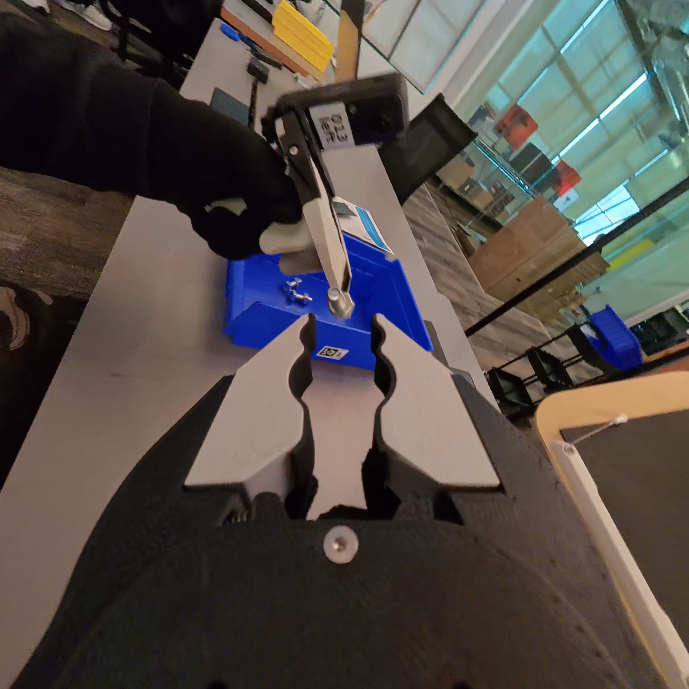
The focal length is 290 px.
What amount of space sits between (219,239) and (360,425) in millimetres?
301

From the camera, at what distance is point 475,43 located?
153.97 inches

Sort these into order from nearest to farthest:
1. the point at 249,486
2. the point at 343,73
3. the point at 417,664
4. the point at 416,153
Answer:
the point at 417,664 < the point at 249,486 < the point at 343,73 < the point at 416,153

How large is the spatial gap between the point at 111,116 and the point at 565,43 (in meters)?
6.134

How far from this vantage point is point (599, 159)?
4.768 meters

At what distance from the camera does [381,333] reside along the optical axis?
0.389 feet

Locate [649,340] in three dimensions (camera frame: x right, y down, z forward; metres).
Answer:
(4.201, -0.052, 3.979)

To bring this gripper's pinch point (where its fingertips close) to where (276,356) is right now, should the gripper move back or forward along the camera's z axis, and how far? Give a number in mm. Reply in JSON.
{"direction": "back", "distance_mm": 51}

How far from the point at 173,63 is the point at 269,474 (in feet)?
7.396

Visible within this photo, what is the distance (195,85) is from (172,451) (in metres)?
1.016

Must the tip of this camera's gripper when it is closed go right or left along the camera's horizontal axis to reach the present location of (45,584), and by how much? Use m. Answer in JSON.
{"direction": "left", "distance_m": 0.205}

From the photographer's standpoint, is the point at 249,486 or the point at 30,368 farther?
the point at 30,368

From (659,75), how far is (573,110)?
94.2 centimetres

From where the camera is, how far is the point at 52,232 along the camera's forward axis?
1.046m

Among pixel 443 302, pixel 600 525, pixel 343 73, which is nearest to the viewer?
pixel 600 525

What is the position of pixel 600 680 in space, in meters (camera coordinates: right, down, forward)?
(0.033, 0.043, 0.037)

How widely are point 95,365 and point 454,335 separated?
71.1 cm

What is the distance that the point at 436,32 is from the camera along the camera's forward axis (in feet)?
12.538

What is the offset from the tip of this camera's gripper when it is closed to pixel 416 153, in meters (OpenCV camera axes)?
(0.359, -0.946, 1.301)

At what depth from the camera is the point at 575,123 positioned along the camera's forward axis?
4.567m

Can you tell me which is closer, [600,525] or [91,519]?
[91,519]

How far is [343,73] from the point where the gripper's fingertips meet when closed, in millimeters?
1098

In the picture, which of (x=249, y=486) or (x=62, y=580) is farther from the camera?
(x=62, y=580)

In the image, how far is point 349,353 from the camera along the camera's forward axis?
43.1 cm

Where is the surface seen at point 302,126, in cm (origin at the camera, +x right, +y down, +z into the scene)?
(-3.1, -16.4, 21.7)

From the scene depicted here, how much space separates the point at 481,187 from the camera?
4.960m

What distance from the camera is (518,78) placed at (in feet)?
13.391
